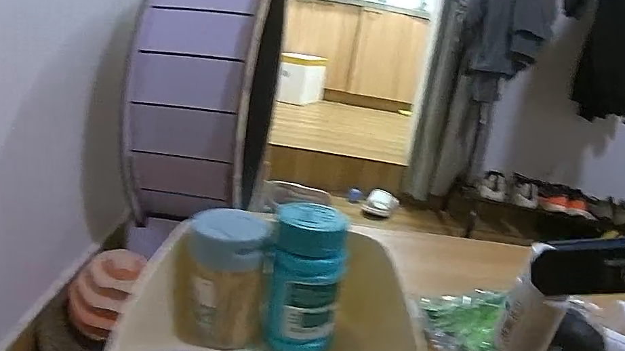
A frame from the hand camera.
<question>If each half of the frame held a separate inventory, which half's inventory, left or right, would contain the wheel?</question>
<answer>left</answer>
<question>If a cloth is pulled across the picture starting from the left edge, which gets covered first: the capped bottle at 306,286 or the wheel?</question>
<answer>the wheel</answer>
